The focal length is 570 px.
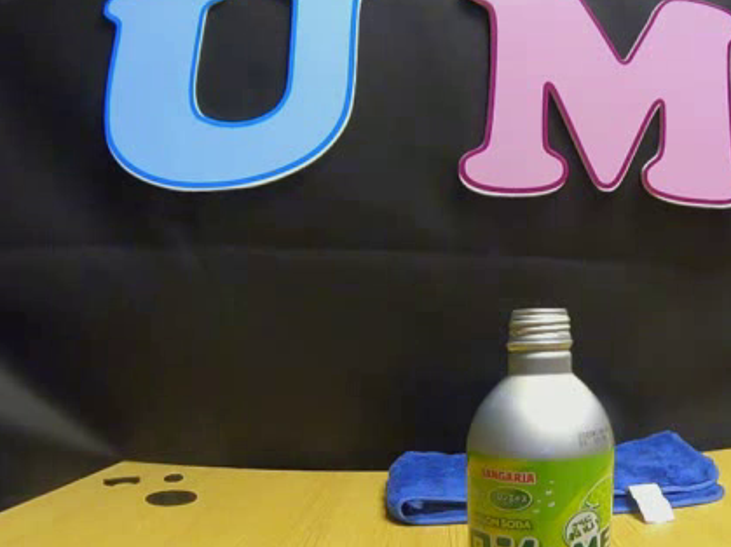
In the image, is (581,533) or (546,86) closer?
(581,533)

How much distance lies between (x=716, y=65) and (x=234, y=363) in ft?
2.131

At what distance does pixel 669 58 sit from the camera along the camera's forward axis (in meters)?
0.518

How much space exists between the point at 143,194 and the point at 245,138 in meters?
0.120

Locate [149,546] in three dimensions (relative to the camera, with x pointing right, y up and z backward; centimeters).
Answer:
(-18.2, -22.9, -36.9)

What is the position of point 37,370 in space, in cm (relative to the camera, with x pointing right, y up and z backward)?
(-37.3, -10.5, -54.3)

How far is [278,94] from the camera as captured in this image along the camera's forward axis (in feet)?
1.731

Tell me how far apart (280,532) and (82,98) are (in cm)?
52.6

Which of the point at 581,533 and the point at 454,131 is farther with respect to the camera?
the point at 454,131

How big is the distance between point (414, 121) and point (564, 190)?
0.553ft

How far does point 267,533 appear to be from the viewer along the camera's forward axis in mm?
403

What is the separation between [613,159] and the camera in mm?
524

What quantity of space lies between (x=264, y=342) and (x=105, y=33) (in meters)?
0.435

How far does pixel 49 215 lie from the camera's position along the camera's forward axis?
1.762 ft

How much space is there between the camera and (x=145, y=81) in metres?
0.530

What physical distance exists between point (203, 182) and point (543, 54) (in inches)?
14.39

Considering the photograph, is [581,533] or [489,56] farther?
[489,56]

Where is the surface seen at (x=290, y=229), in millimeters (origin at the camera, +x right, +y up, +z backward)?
(-74, 49, -542)

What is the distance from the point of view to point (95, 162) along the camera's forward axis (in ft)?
1.756

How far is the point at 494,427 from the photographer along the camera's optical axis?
0.630 ft

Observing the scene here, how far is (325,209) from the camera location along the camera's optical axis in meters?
0.540
